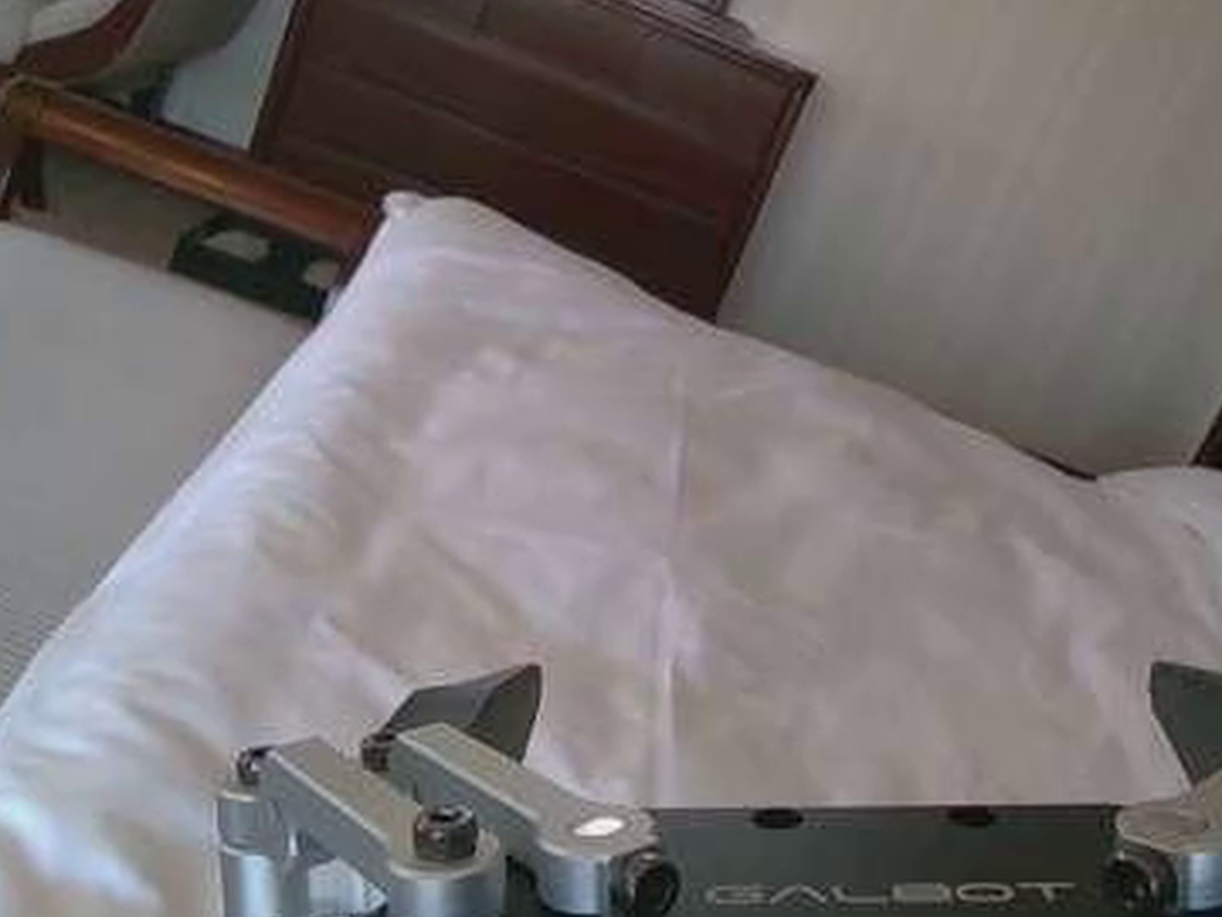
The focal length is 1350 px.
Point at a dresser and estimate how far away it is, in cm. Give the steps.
Location: (466, 59)
Endpoints: (292, 11), (770, 176)
Size in the image = √((770 − 292)² + (176 − 11)²) = 506 px
True size ≈ 111.4 cm
Depth = focal length × true size ÷ size in the image = 1350 × 111.4 ÷ 506 = 297.2 cm
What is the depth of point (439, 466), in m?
1.019
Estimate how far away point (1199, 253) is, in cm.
374.5
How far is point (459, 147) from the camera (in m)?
3.035
